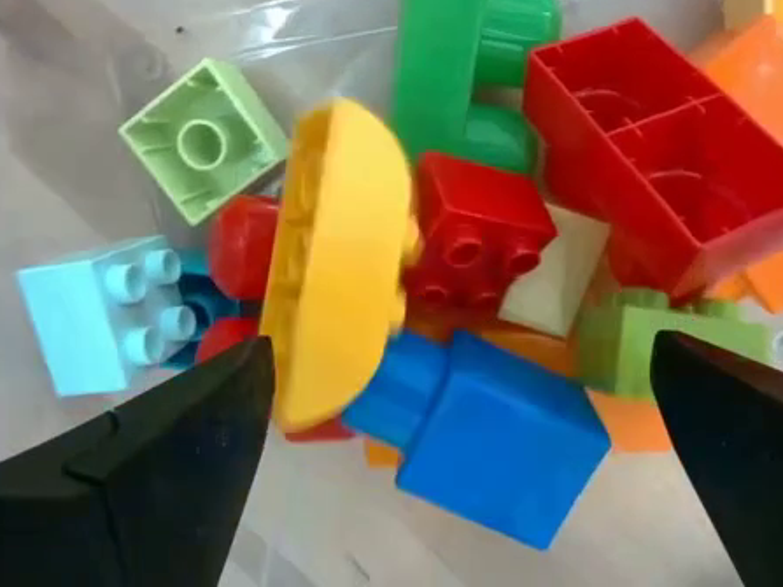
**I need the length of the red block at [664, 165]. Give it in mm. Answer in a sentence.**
The true length of the red block at [664, 165], not its pixel size, is 66 mm.

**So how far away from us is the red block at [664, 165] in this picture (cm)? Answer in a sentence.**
The camera sees the red block at [664, 165] at a depth of 12.3 cm.

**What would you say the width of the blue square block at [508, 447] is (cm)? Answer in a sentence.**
Measured across, the blue square block at [508, 447] comes to 3.7 cm.

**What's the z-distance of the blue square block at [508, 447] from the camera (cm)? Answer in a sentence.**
The distance from the camera to the blue square block at [508, 447] is 12.2 cm.

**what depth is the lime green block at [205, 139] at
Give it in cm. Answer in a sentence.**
In this image, the depth of the lime green block at [205, 139] is roughly 15.4 cm.

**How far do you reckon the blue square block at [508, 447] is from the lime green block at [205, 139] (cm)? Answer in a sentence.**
The blue square block at [508, 447] and the lime green block at [205, 139] sit about 11.1 cm from each other.

